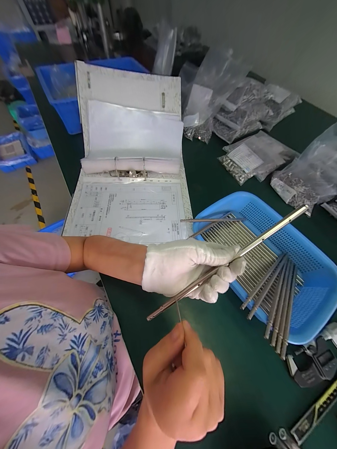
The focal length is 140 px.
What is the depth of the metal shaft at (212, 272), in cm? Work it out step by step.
Edge pixels: (146, 319), (307, 205)
Real size ≈ 23.7 cm
Size in pixels = sqrt((307 - 146)^2 + (319 - 205)^2) = 197 px
Distance = focal length * real size / size in pixels = 140 * 23.7 / 197 = 16.8 cm
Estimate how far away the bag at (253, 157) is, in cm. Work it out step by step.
Edge pixels: (218, 158), (298, 153)
Real size ≈ 29.1 cm
Size in pixels = sqrt((298 - 218)^2 + (158 - 153)^2) = 80 px
Distance = focal length * real size / size in pixels = 140 * 29.1 / 80 = 50.9 cm
